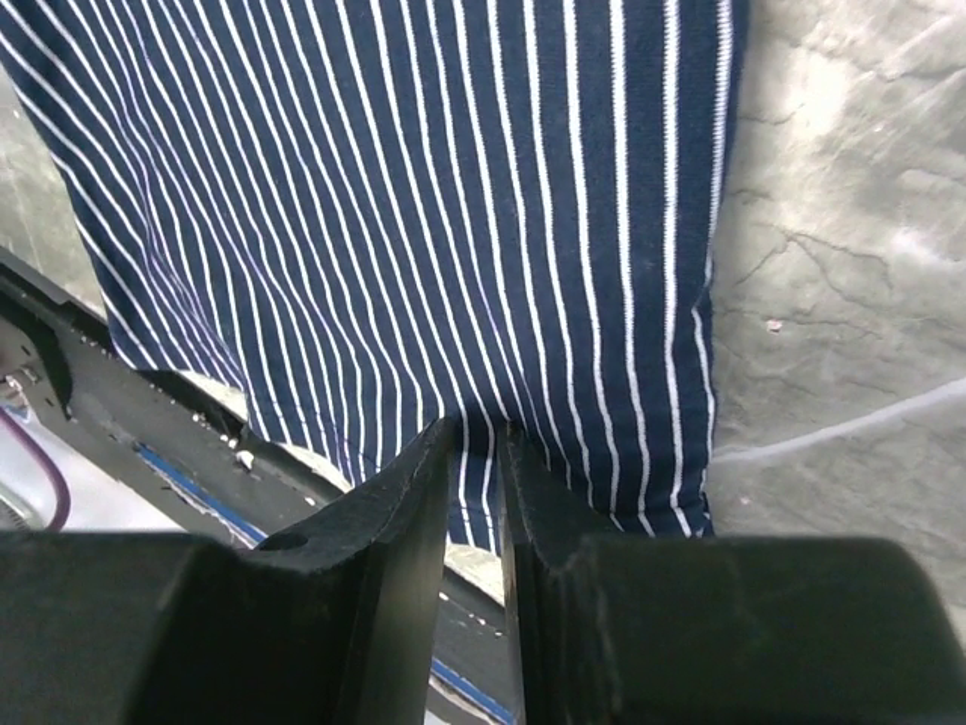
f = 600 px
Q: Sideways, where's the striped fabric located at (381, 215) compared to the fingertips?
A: Left 0.8 in.
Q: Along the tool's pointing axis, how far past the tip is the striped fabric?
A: Approx. 1.0 in.
